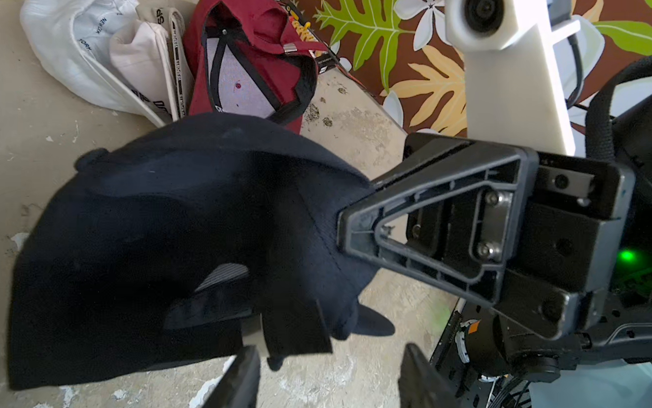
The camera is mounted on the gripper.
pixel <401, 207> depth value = 127 mm
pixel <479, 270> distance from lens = 141 mm
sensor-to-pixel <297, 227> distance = 124 mm
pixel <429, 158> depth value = 143 mm
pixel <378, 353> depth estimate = 408 mm
